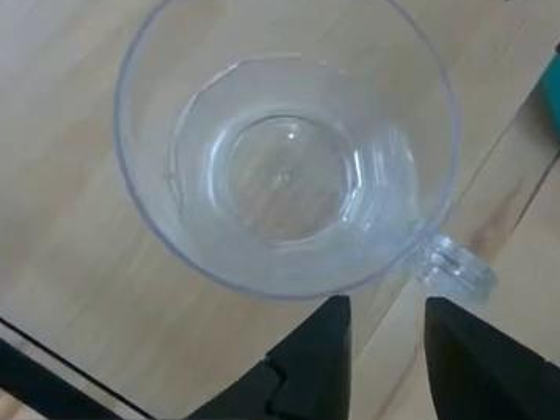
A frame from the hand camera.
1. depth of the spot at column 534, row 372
The depth is 2.6 in.
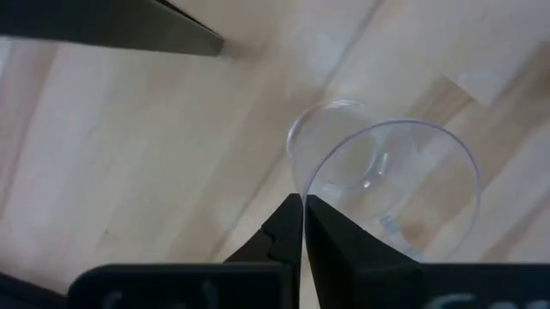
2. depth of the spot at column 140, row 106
The depth is 6.6 in.
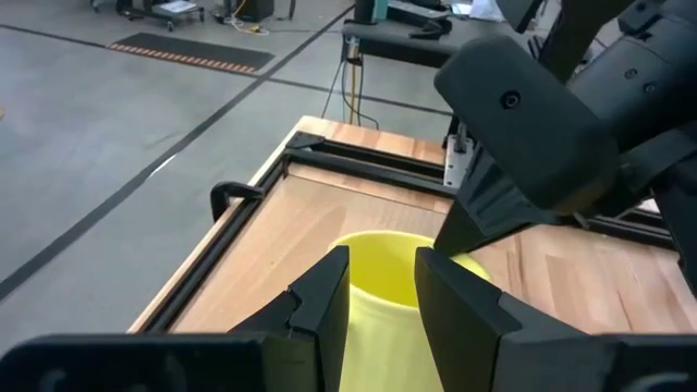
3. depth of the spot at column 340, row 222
The depth is 13.4 in.
